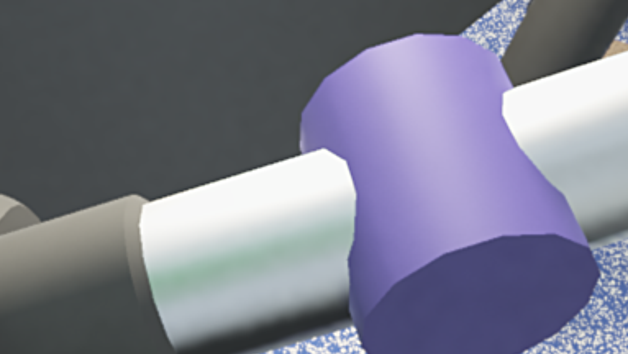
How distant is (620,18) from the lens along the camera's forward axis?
26.79 inches

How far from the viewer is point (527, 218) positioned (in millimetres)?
240

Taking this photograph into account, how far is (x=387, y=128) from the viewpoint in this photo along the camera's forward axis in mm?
258

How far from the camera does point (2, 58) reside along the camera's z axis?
7.014 ft

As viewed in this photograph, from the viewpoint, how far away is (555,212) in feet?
0.809

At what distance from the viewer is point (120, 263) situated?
0.260 m

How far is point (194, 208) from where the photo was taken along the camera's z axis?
10.51 inches

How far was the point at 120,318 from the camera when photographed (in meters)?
0.258
